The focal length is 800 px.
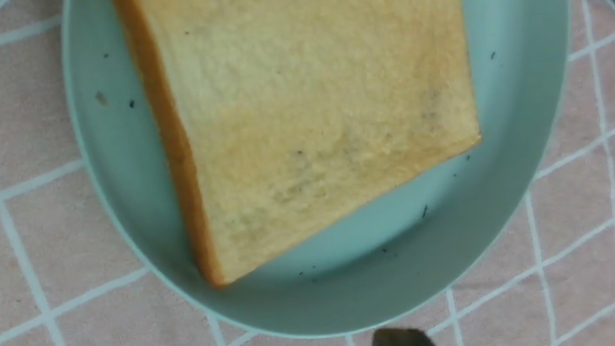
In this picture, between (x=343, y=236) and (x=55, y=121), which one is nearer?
(x=55, y=121)

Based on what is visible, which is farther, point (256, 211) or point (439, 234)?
point (439, 234)

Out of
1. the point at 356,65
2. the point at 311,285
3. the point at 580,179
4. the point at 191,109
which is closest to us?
the point at 191,109

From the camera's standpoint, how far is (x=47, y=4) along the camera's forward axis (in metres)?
0.215

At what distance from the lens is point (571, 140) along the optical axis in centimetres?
34.6

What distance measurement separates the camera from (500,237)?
330 millimetres

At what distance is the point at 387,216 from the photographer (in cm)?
29.5

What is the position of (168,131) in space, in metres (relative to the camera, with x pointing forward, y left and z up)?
(0.219, 0.039, 0.012)

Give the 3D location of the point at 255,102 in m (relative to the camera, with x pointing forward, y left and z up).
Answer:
(0.226, 0.015, 0.020)

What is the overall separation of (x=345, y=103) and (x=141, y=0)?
0.074 metres

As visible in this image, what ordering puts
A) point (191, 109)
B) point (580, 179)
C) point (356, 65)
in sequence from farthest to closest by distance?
point (580, 179), point (356, 65), point (191, 109)

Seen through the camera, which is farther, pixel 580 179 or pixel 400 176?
pixel 580 179

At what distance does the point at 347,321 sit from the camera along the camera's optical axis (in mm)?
271

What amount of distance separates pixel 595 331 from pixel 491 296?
7.2cm

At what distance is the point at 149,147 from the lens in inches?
9.45

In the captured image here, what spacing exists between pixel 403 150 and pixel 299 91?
4.8 cm

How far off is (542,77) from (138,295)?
17.3cm

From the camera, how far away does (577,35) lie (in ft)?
1.110

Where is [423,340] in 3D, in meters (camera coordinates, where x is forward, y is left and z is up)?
(0.109, -0.016, -0.023)

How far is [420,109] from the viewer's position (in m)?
0.264

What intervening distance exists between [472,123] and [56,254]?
14.6 cm

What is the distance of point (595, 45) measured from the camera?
345 mm

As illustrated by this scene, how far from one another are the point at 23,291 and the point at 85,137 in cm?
5.2
